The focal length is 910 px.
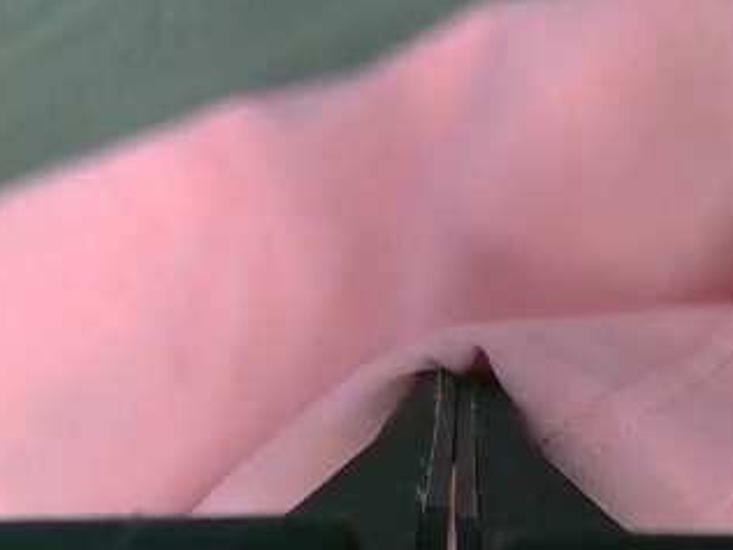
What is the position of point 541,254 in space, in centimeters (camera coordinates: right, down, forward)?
(3.9, -0.5, 19.9)

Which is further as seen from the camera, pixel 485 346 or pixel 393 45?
pixel 393 45

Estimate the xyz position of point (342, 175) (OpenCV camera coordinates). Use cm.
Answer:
(-0.5, -2.4, 22.5)

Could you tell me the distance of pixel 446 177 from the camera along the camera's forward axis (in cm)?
21.0

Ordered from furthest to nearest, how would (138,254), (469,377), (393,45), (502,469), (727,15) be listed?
(138,254) → (393,45) → (727,15) → (469,377) → (502,469)

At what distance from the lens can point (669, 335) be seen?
0.574 ft

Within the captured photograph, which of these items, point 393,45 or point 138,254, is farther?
point 138,254

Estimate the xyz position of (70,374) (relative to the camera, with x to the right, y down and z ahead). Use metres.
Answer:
(-0.078, 0.027, 0.251)

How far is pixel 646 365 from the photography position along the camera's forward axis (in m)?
0.168

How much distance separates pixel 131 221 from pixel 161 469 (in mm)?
65

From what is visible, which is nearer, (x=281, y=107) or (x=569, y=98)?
(x=569, y=98)

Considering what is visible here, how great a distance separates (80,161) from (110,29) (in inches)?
1.37

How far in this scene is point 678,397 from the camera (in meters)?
0.164

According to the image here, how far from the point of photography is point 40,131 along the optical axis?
249mm

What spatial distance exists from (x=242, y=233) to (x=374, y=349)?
0.045 metres

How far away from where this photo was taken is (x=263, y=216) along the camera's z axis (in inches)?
9.16

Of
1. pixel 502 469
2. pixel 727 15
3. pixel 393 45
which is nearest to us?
pixel 502 469

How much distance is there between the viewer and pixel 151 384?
24.4 centimetres

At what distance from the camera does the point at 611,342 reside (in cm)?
17.2

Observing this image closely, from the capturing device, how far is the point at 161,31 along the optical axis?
0.781ft

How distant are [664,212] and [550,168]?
2.7 centimetres

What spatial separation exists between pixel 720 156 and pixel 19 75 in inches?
7.06

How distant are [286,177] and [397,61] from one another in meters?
0.040
